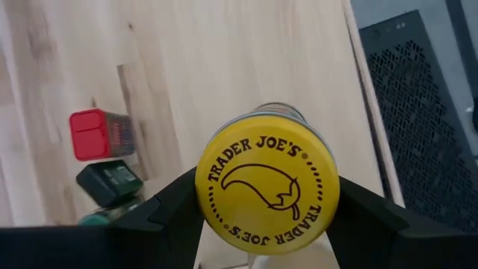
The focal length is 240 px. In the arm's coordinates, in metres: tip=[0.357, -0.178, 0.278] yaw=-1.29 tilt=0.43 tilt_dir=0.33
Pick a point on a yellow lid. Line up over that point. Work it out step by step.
Yellow lid: pixel (267, 187)
Spot straight below the gripper: (263, 177)
Offset right in the image ≈ -0.001 m
Offset up in the image ≈ 0.000 m
Image right, in the arm's axes = (cos(yaw), sin(yaw)) = (cos(-1.29), sin(-1.29)) = (0.277, -0.961)
Image up, in the arm's axes = (-sin(yaw), cos(yaw)) = (0.961, 0.277)
Move = offset right · image right + offset up · image up = -0.001 · (0.277, -0.961) + 0.000 · (0.961, 0.277) = (0.000, 0.001) m
Target = tip + move = (0.357, -0.178) + (0.000, 0.001) = (0.357, -0.177) m
Length of the move = √(0.000² + 0.001²) = 0.001 m
Lined up before the move (within 0.02 m)? 0.001 < 0.02, so yes
